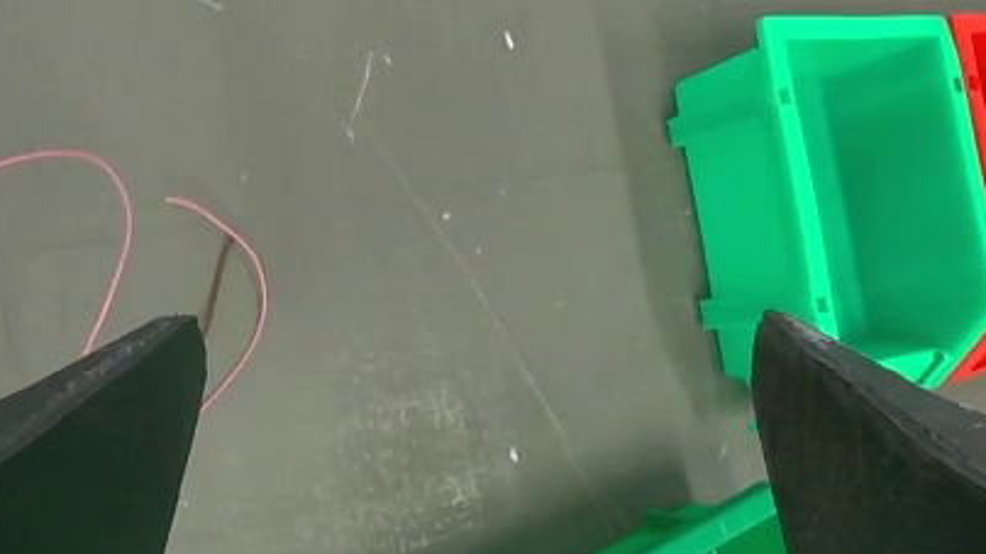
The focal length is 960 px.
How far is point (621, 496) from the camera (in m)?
0.429
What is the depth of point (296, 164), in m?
0.390
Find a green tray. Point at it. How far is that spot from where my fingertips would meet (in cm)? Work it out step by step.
Where the fingertips would meet: pixel (470, 339), depth ≈ 14.9 cm
Green tray: pixel (845, 215), depth ≈ 51.0 cm
Ahead = object depth - fingertip depth = 51.0 - 14.9 = 36.1 cm
Right of the fingertips ≈ 20.4 cm
Down from the fingertips ≈ -1.9 cm
Distance = √(ahead² + right² + down²) = √(36.1² + 20.4² + (-1.9)²) = 41.5 cm
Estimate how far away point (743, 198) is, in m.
0.436
